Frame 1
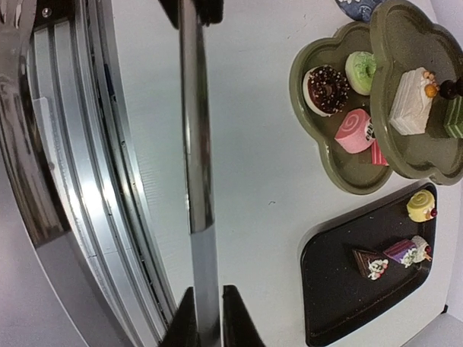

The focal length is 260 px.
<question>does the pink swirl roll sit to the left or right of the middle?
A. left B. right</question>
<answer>B.</answer>
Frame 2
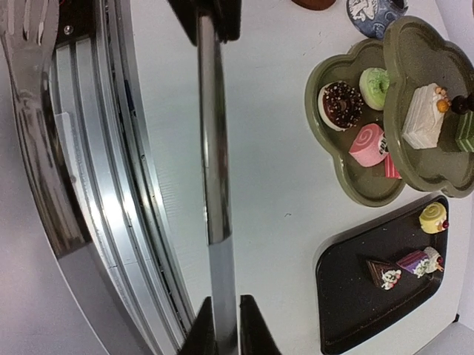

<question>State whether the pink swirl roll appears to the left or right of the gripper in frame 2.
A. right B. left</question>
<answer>A.</answer>
